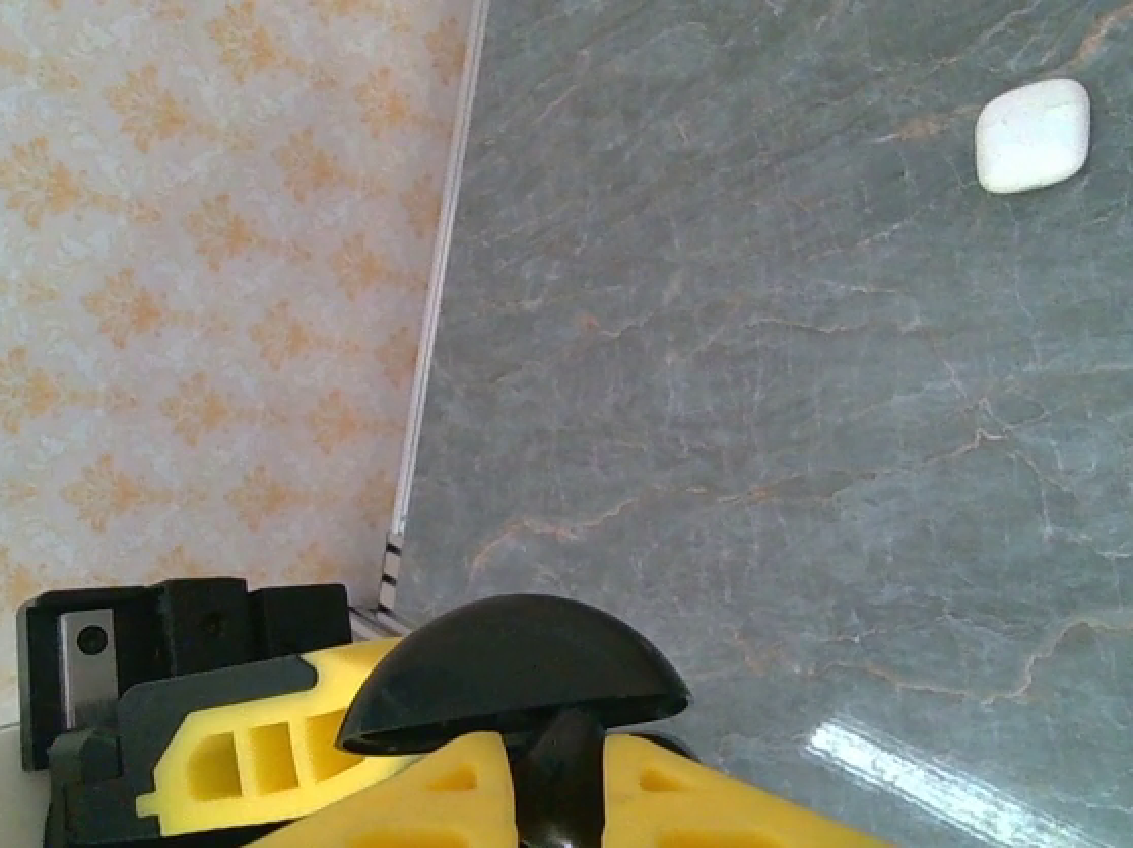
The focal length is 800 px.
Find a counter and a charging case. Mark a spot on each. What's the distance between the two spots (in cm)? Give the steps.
Counter: at (780, 510), depth ≈ 45.3 cm
Charging case: at (1034, 136), depth ≈ 35.4 cm
Offset across the image ≈ 19.3 cm
Depth offset = 45.3 − 35.4 = 9.9 cm
Total distance = √(offset across the image² + depth offset²) = √(19.3² + 9.9²) = 21.7 cm
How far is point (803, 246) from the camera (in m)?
0.45
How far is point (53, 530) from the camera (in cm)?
58.4
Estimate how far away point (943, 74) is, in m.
0.40
